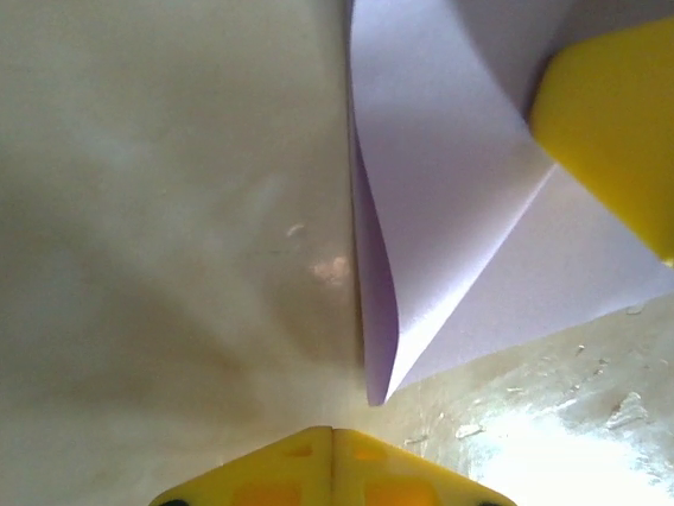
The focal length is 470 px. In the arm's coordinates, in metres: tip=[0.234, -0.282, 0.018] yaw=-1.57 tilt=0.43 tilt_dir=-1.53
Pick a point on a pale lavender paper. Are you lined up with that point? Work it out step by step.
Pale lavender paper: at (488, 253)
Going straight down, the gripper lands at: (323, 436)
Offset right in the picture ≈ 0.035 m
Offset up in the picture ≈ 0.037 m
Picture right, in the arm's axes = (cos(yaw), sin(yaw)) = (cos(-1.57), sin(-1.57)) = (0.001, -1.000)
Picture up, in the arm's axes = (-sin(yaw), cos(yaw)) = (1.000, 0.001)
Move = offset right · picture right + offset up · picture up = 0.035 · (0.001, -1.000) + 0.037 · (1.000, 0.001) = (0.037, -0.035) m
Target = tip + move = (0.234, -0.282) + (0.037, -0.035) = (0.271, -0.317) m
Distance to move = √(0.037² + (-0.035)²) = 0.051 m
Lined up (within 0.02 m)? 0.051 ≥ 0.02, so no
